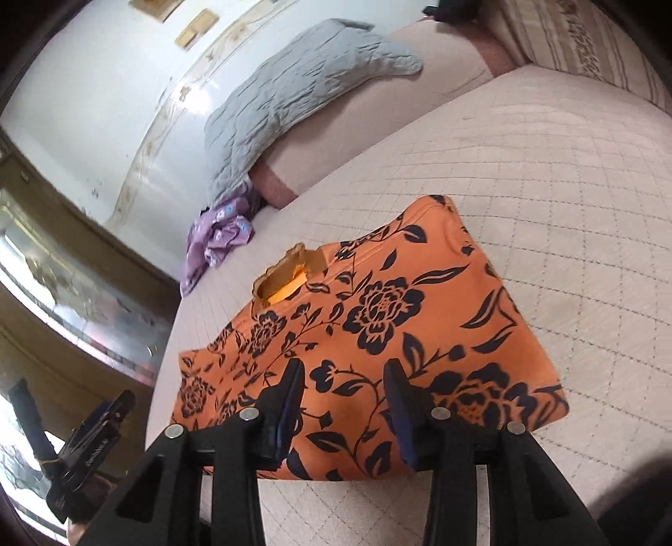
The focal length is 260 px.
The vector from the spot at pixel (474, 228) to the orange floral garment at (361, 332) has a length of fifteen centimetres.
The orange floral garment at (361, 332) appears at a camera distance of twenty-one centimetres.
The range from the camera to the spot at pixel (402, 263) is twenty-three centimetres.
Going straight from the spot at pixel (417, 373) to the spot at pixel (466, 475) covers eleven centimetres.
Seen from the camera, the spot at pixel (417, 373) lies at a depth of sixteen centimetres.
